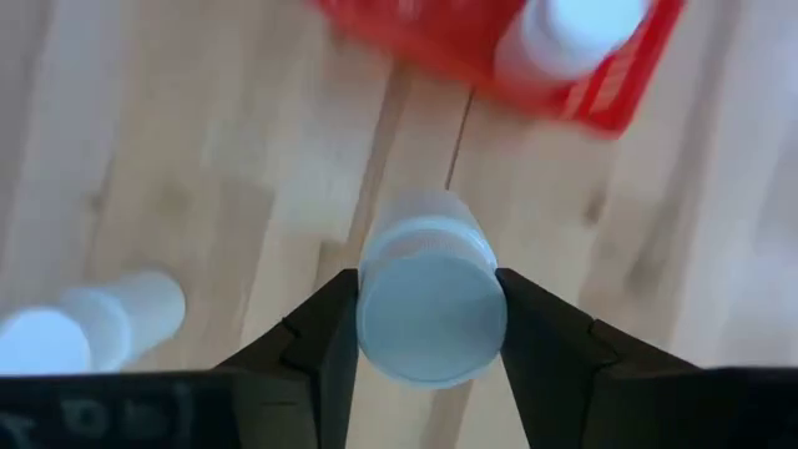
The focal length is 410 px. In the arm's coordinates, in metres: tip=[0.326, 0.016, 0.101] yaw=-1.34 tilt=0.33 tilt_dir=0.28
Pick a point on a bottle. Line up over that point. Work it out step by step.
Bottle: at (564, 35)
Spot straight below the gripper: (436, 294)
Error right in the picture ≈ 0.049 m
Error up in the picture ≈ 0.087 m
Picture right, in the arm's axes = (cos(yaw), sin(yaw)) = (cos(-1.34), sin(-1.34)) = (0.229, -0.973)
Picture up, in the arm's axes = (-sin(yaw), cos(yaw)) = (0.973, 0.229)
Move = error right * picture right + error up * picture up = 0.049 * (0.229, -0.973) + 0.087 * (0.973, 0.229) = (0.096, -0.028) m
Target = tip + move = (0.326, 0.016) + (0.096, -0.028) = (0.422, -0.012) m
Length of the move = sqrt(0.096^2 + (-0.028)^2) = 0.100 m
Lined up before the move (within 0.02 m)? 0.100 >= 0.02, so no
